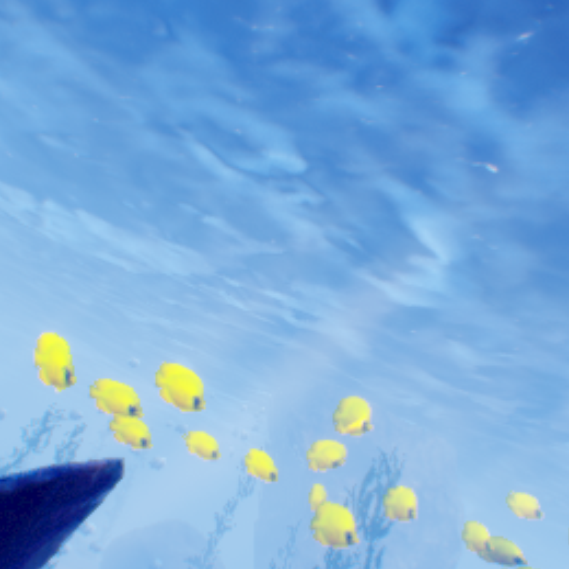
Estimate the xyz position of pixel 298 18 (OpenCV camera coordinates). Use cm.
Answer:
(24, -462, 1290)

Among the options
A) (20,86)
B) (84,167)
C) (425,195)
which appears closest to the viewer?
(425,195)

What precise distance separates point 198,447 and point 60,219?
21.1 metres

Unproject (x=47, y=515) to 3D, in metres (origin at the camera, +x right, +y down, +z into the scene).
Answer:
(-1.41, 1.38, 4.01)

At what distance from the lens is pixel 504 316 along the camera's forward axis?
20294mm

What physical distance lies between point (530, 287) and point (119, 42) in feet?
37.9

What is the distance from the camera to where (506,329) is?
69.0 feet

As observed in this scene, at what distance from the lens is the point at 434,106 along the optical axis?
44.5 feet

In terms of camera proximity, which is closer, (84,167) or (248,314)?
(84,167)

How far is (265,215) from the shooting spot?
67.0 ft

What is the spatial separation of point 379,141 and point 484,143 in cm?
226

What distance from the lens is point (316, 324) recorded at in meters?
27.3

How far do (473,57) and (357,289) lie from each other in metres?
11.3

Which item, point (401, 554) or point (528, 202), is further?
point (401, 554)

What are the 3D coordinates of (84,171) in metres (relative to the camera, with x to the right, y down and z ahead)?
(-6.38, -3.48, 22.65)

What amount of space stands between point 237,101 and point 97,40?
3335 mm

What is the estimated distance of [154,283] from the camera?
30654 mm

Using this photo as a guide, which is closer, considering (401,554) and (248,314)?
(248,314)

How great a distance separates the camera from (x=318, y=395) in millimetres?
34083

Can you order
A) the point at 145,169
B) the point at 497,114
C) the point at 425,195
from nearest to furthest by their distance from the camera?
the point at 497,114 → the point at 425,195 → the point at 145,169

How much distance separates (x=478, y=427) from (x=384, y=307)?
11.6 m

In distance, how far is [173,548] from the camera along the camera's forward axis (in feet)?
102

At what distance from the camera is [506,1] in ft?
35.8
